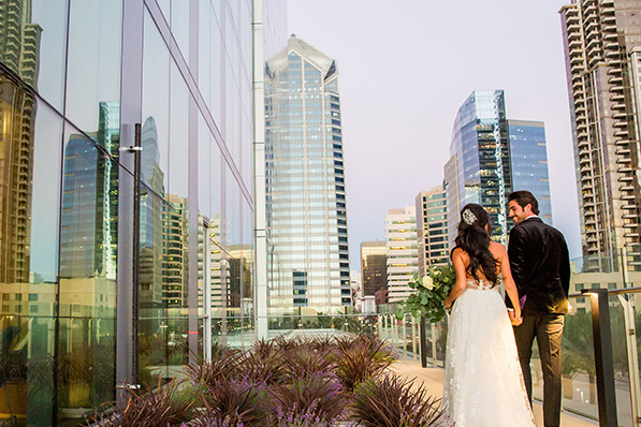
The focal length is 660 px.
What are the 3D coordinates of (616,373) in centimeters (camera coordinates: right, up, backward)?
(255, -139, -600)

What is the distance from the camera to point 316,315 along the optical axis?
21.1 metres

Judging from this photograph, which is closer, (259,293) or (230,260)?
(230,260)

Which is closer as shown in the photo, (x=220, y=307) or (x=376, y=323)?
(x=220, y=307)

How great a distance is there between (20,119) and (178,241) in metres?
5.73

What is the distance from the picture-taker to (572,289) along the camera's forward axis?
25.0ft

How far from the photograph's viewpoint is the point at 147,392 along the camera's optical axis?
6522mm

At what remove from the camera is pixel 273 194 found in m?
61.2

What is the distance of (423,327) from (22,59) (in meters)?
11.4

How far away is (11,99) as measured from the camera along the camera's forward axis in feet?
14.8

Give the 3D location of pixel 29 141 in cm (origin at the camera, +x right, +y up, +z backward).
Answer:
(-221, 55, -482)

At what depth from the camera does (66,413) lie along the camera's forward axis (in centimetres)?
545

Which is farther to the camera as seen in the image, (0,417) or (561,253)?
(561,253)

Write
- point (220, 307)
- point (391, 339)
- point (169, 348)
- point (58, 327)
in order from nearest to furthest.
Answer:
point (58, 327) → point (169, 348) → point (220, 307) → point (391, 339)

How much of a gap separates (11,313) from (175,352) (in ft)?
18.4

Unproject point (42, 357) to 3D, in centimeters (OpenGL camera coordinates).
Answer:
(-214, -111, -496)

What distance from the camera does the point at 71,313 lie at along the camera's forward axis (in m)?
5.64

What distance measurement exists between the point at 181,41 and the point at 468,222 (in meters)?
7.35

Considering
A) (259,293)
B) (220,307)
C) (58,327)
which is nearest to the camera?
(58,327)

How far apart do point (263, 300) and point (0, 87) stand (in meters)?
19.7

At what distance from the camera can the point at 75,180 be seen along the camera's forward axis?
587 centimetres

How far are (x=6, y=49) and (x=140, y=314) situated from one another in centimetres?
404

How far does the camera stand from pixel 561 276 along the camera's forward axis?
5.96 meters
